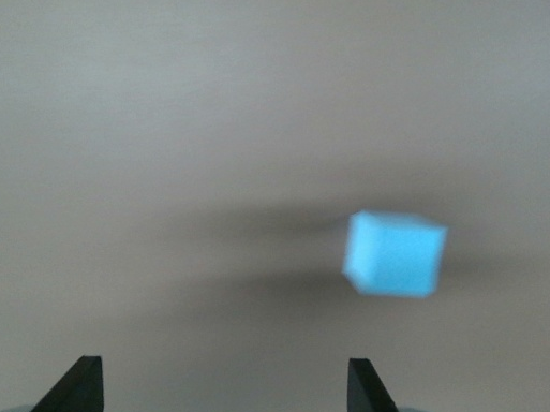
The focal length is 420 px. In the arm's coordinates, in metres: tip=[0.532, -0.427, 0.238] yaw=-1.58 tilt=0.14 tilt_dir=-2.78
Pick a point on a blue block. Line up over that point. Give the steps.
Blue block: at (394, 252)
Spot straight below the gripper: (229, 218)
Offset right in the image ≈ 0.139 m
Offset up in the image ≈ -0.019 m
Image right, in the arm's axes = (cos(yaw), sin(yaw)) = (cos(-1.58), sin(-1.58)) = (-0.009, -1.000)
Image up, in the arm's axes = (-sin(yaw), cos(yaw)) = (1.000, -0.009)
Move = offset right * image right + offset up * image up = 0.139 * (-0.009, -1.000) + (-0.019) * (1.000, -0.009) = (-0.020, -0.139) m
Goal = tip + move = (0.532, -0.427) + (-0.020, -0.139) = (0.512, -0.566) m
Length of the move = sqrt((-0.020)^2 + (-0.139)^2) = 0.140 m
Lined up before moving (within 0.02 m)? 0.140 >= 0.02, so no
